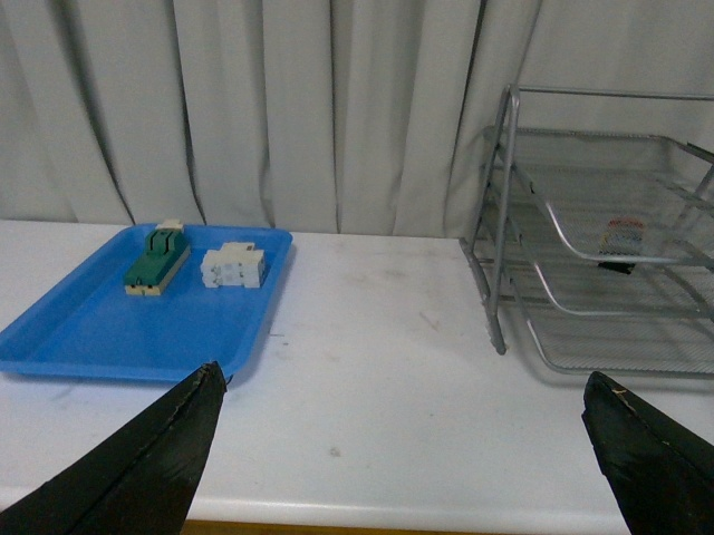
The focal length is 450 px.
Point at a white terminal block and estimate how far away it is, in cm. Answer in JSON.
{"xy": [232, 268], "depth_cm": 59.2}
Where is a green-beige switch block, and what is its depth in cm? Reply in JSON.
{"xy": [156, 260], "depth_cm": 60.1}
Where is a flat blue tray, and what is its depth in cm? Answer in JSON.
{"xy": [67, 333], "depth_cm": 51.1}
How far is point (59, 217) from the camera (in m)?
0.764
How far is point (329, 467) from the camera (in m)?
0.373
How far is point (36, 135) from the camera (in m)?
0.682
